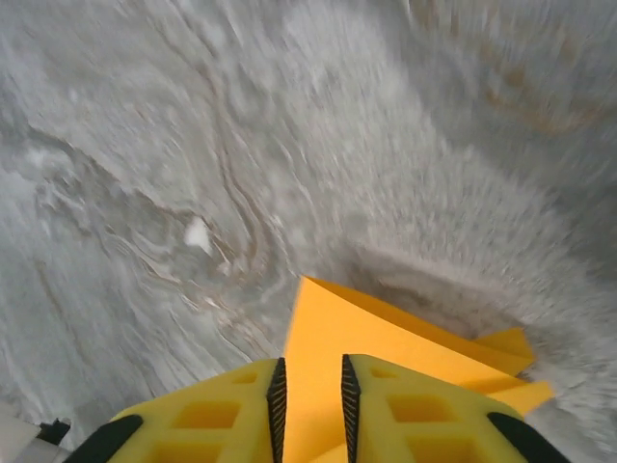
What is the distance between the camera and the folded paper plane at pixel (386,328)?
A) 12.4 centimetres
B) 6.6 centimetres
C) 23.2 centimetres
A)

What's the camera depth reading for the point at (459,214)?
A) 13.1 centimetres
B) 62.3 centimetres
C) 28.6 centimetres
A)

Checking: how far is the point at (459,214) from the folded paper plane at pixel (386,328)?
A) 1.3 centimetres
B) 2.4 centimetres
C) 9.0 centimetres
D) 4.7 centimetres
D)

